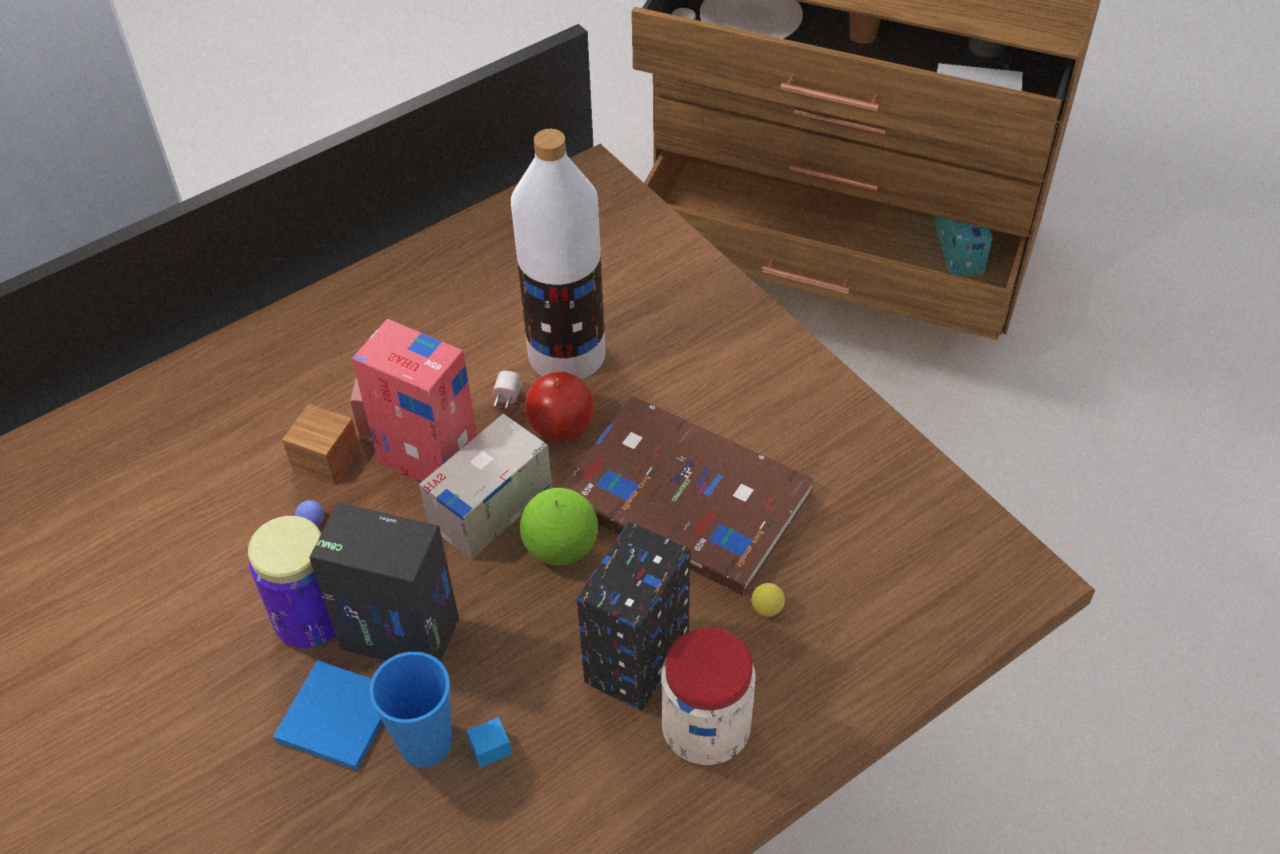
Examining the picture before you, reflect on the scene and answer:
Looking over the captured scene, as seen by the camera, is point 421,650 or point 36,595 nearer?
point 421,650

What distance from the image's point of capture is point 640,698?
1348 millimetres

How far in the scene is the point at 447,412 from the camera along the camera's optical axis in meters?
1.450

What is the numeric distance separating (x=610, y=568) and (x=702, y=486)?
0.246 metres

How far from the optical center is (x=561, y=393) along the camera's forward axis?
5.006 feet

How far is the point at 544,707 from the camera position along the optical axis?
4.499ft

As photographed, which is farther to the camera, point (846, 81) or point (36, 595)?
point (846, 81)

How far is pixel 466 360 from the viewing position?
64.85 inches

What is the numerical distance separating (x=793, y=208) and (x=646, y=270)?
3.632ft

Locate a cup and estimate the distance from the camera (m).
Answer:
(412,698), 1.332 m

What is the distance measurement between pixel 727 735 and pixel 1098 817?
1.085m

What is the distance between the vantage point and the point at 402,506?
1.521 metres

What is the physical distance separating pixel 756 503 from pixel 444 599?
0.337 meters

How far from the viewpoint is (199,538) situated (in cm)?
149.9

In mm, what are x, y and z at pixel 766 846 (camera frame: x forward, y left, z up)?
(2122, -185, -612)

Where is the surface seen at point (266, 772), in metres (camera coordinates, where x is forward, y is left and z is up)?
(1.334, 0.343, -0.317)

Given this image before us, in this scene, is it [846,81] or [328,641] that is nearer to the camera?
[328,641]

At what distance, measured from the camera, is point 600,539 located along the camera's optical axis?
4.890 feet
